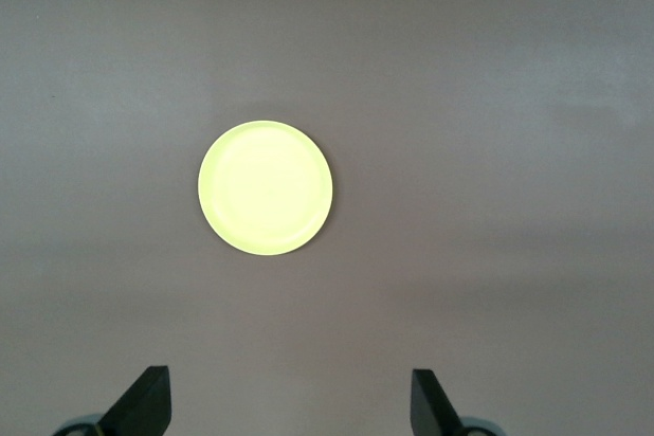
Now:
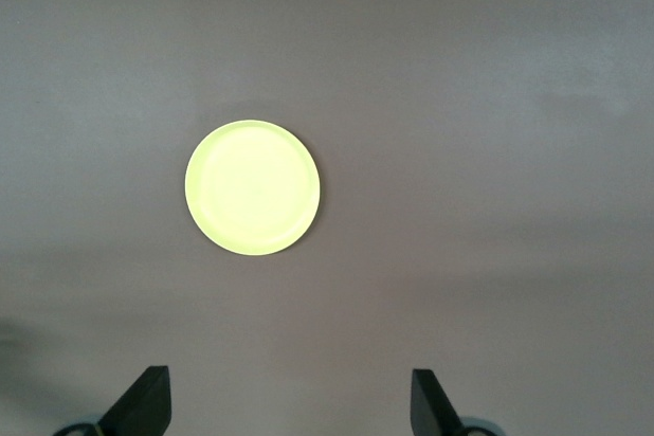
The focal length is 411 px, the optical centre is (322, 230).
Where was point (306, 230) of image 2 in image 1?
[317, 231]
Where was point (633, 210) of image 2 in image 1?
[642, 220]
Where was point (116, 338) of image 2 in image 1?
[123, 334]
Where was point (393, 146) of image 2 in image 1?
[406, 151]
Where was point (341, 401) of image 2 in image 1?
[346, 404]
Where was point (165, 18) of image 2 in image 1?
[184, 17]
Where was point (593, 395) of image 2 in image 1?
[597, 404]
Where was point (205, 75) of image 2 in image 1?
[222, 75]
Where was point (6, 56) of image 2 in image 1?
[24, 50]
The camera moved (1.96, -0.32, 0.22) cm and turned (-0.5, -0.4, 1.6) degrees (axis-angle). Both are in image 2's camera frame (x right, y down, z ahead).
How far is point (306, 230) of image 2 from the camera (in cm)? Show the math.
Same point in image 1: (317, 231)
Lens distortion: small
With the camera's turn undone = (317, 231) rotated by (0.5, 0.4, -1.6) degrees = (320, 228)
Disparity in x = 320 - 306 = 14 px
Pixels from centre = 320 - 322 = -2 px
Depth = (focal length * move right - pixels from centre * move ahead) / disparity = (411 * 1.96 - (-2) * 0.22) / 14 = (805.56 - (-0.44)) / 14 = 806 / 14 = 57.6 cm
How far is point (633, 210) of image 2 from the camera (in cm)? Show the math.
Same point in image 1: (642, 220)
Lens distortion: small
With the camera's turn undone = (642, 220) rotated by (0.5, 0.4, -1.6) degrees = (646, 207)
Disparity in x = 646 - 633 = 13 px
Pixels from centre = 646 - 322 = 324 px
Depth = (focal length * move right - pixels from centre * move ahead) / disparity = (411 * 1.96 - 324 * 0.22) / 13 = (805.56 - 71.28) / 13 = 734.28 / 13 = 56.5 cm
